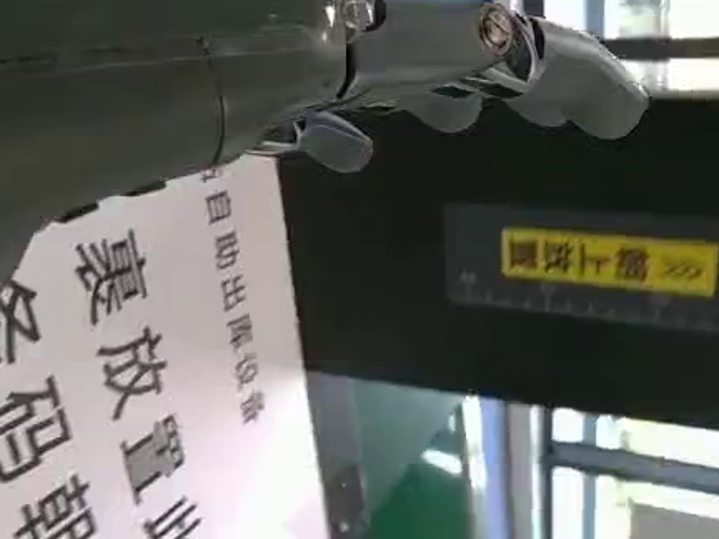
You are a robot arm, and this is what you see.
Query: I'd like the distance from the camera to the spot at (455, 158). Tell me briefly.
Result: The camera is 28.8 centimeters from the spot at (455, 158).
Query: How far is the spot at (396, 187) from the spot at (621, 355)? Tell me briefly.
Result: It comes to 11.7 centimeters.
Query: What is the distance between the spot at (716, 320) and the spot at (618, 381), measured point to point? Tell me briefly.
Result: Around 4.8 centimeters.
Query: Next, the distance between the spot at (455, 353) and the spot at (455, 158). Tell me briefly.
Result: 8.7 centimeters
